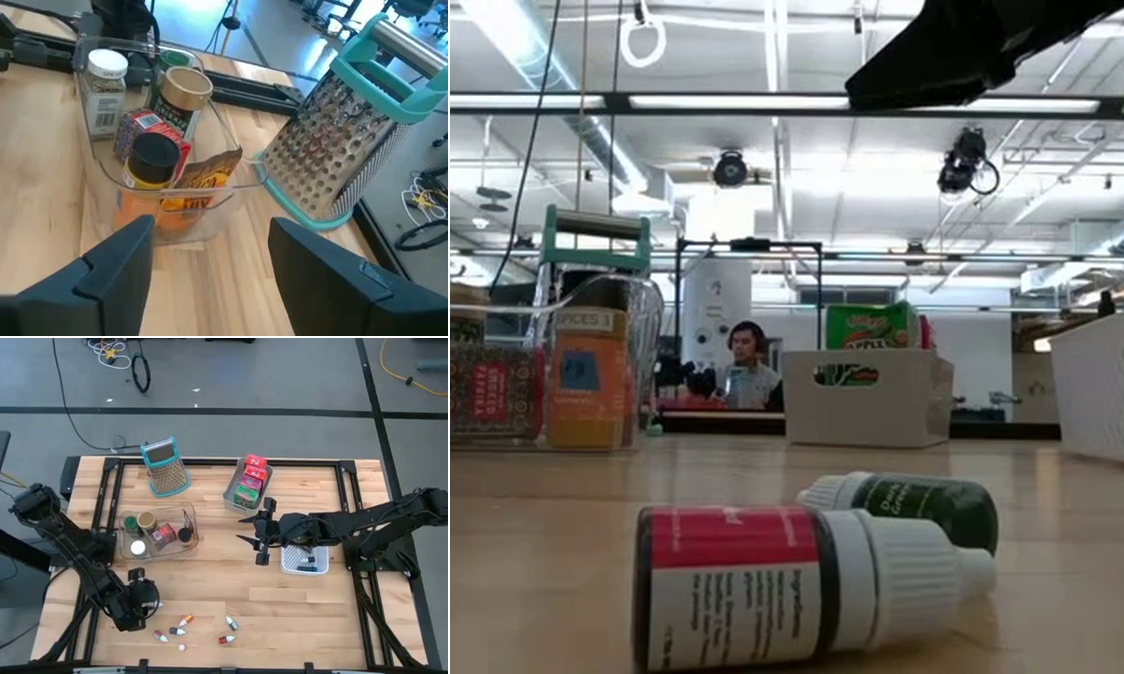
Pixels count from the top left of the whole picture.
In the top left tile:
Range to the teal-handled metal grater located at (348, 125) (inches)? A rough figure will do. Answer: 17 inches.
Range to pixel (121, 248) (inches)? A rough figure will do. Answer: 3 inches.
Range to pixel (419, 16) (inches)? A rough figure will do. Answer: 166 inches.
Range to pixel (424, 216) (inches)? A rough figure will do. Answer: 90 inches.
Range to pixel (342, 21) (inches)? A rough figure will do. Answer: 175 inches.
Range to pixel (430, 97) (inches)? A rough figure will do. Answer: 15 inches.
